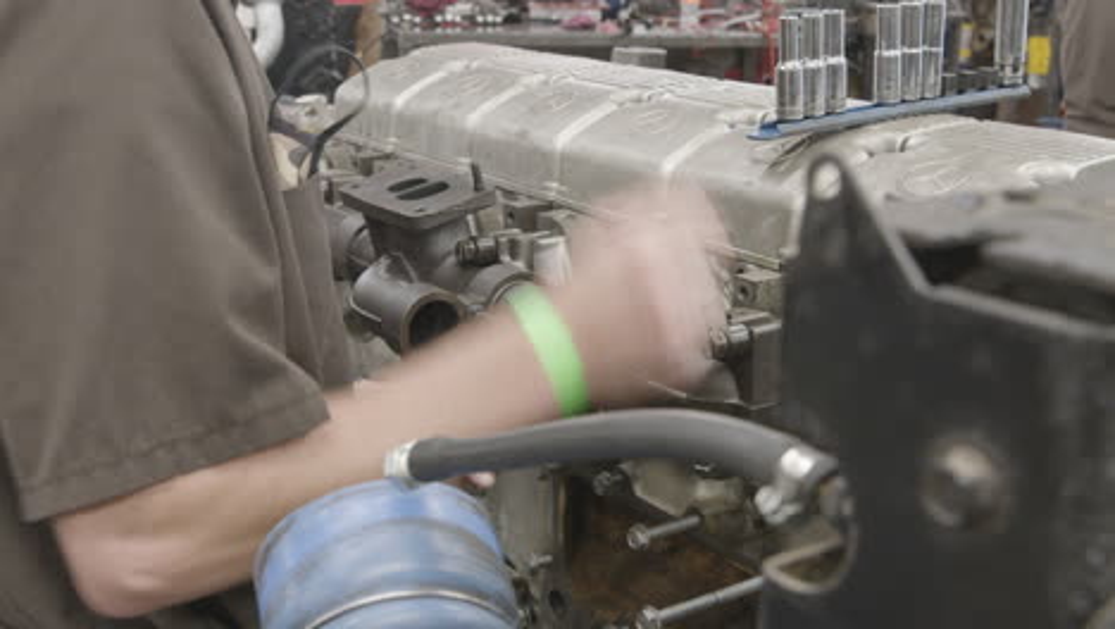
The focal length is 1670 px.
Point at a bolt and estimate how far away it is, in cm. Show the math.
Pixel: (963, 487)
Endpoints: (937, 449), (989, 525)
Size in pixels = sqrt((989 - 937)^2 + (525 - 449)^2) = 92 px
Physical size ≈ 4.8 cm
Depth = focal length * physical size / size in pixels = 1670 * 4.8 / 92 = 87.1 cm
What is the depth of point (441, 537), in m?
1.170
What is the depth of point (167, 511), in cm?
125.8
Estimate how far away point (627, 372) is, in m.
1.420
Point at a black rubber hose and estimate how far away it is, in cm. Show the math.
Pixel: (613, 444)
Endpoints: (408, 458), (827, 458)
Size in pixels = 827 - 408 = 419 px
Physical size ≈ 25.1 cm
Depth = focal length * physical size / size in pixels = 1670 * 25.1 / 419 = 100.0 cm
